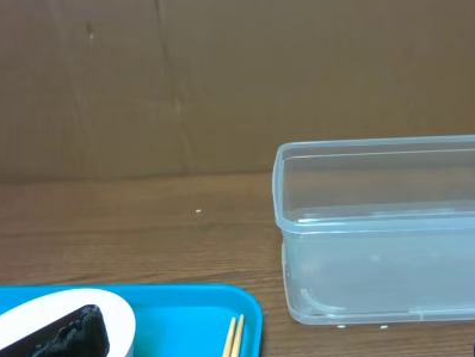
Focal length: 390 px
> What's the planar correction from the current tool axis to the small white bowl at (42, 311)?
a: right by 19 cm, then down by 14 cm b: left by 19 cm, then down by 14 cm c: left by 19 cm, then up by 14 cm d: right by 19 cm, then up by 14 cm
b
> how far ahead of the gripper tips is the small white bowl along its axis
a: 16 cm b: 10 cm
a
